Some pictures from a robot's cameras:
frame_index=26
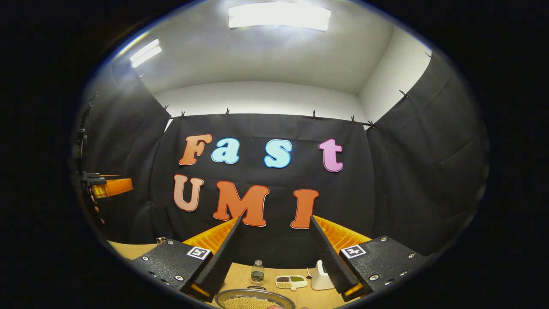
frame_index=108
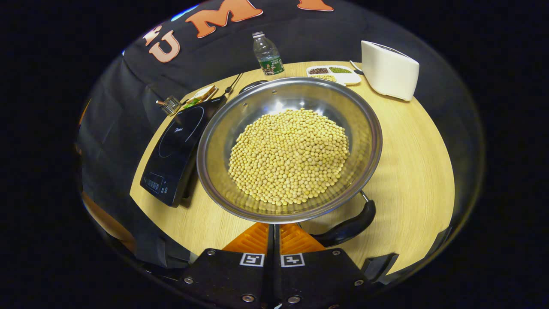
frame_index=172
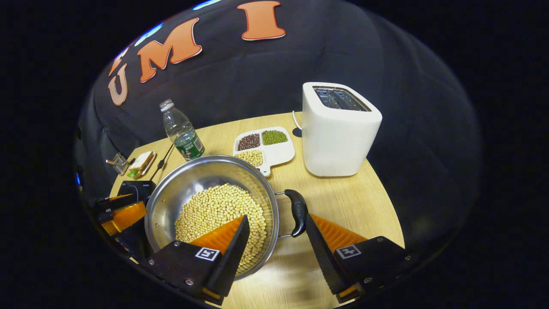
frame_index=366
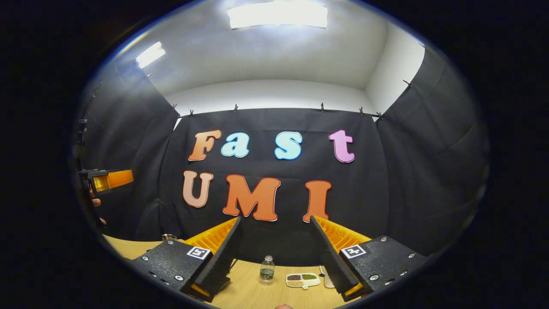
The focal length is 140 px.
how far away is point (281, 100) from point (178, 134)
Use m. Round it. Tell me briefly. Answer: ~2.0 m
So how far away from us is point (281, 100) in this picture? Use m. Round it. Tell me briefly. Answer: Point (281, 100) sits about 2.5 m away.
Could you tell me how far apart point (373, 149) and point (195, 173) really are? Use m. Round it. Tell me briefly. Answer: Just about 1.3 m.
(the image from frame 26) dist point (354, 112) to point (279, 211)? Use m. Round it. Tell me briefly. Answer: roughly 2.9 m
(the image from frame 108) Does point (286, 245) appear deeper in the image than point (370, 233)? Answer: no
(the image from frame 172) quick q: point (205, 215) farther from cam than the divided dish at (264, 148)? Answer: no
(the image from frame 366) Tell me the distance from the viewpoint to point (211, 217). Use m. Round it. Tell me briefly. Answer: That's 0.7 m.
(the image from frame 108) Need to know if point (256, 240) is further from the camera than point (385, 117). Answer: no
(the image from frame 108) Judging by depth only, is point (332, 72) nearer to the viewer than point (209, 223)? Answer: no
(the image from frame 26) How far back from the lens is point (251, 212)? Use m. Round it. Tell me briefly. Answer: 0.8 m from the camera.
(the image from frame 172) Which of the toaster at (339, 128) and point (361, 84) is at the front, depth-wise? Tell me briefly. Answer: Should be the toaster at (339, 128).
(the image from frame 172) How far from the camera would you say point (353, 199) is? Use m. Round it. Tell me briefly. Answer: Somewhere near 0.2 m.
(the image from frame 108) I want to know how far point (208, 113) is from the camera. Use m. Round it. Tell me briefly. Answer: 0.3 m from the camera.
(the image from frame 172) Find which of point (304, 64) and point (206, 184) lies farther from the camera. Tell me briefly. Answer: Point (304, 64) is more distant.
